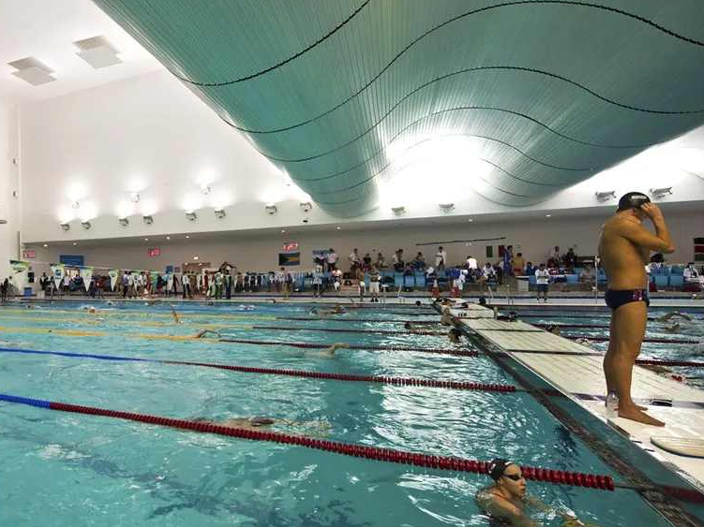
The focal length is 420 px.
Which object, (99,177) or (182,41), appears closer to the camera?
(182,41)

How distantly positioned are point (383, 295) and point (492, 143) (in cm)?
601

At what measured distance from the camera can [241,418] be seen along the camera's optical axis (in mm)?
3067

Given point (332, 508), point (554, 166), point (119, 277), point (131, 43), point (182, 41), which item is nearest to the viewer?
point (332, 508)

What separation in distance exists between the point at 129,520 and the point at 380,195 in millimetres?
12491

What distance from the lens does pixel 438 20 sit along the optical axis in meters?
4.41

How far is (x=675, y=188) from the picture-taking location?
1226cm

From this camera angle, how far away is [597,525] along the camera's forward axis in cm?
178

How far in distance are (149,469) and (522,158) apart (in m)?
8.89

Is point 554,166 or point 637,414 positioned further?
point 554,166

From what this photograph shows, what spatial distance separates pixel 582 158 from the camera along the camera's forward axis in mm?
8332

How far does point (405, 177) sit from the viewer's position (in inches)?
575

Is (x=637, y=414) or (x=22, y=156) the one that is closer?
(x=637, y=414)

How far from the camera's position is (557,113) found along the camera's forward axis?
644 cm

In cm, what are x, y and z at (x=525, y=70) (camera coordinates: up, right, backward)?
(253, 227, -545)

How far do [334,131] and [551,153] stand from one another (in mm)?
4598

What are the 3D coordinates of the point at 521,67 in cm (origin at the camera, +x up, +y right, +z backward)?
(254, 220, -540)

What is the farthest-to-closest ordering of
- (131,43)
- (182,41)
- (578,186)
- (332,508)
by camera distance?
(131,43)
(578,186)
(182,41)
(332,508)

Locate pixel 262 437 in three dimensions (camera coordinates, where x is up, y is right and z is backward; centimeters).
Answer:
(-113, -59, -274)

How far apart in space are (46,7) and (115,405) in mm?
17391

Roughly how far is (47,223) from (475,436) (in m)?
23.6

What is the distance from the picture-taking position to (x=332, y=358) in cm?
509

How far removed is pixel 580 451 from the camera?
2.44m
